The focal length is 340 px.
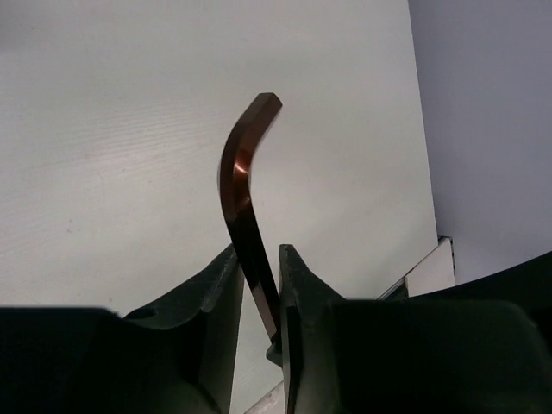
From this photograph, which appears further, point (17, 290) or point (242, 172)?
point (17, 290)

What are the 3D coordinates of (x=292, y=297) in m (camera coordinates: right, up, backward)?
(0.005, -0.022, -0.089)

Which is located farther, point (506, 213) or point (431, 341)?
point (506, 213)

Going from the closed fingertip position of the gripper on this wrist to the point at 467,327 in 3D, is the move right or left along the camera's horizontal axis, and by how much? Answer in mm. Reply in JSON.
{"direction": "right", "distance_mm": 25}

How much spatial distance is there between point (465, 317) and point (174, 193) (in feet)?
0.99

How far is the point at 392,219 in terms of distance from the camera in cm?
55.8

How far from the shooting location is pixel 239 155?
0.353 feet

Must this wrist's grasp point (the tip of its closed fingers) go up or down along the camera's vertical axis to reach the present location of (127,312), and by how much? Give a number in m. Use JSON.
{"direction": "down", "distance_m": 0.070}

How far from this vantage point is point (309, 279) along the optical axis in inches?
3.93

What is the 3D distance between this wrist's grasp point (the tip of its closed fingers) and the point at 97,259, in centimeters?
18.7

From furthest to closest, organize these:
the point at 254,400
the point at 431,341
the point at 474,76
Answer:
1. the point at 474,76
2. the point at 254,400
3. the point at 431,341

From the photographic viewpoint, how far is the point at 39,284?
24.9 cm

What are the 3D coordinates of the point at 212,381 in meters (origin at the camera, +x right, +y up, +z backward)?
(-0.014, -0.038, -0.076)

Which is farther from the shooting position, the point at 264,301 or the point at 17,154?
the point at 17,154

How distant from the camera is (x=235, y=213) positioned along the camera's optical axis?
11.0 cm

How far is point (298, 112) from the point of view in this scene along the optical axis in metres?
0.41

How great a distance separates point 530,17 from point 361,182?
0.35 metres

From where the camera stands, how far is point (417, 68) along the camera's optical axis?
63.4 centimetres

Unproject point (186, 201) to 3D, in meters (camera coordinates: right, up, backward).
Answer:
(-0.082, 0.010, -0.322)

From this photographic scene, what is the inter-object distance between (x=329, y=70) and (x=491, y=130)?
0.34 metres

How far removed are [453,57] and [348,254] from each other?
0.41 metres

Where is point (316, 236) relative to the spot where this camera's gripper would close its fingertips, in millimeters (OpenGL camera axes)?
(63, -15, -292)

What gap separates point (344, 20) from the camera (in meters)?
0.46

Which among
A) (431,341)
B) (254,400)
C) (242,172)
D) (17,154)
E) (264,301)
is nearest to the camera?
(431,341)

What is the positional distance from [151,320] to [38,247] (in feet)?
0.86

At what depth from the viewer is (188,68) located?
316 mm

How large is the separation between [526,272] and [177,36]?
318 millimetres
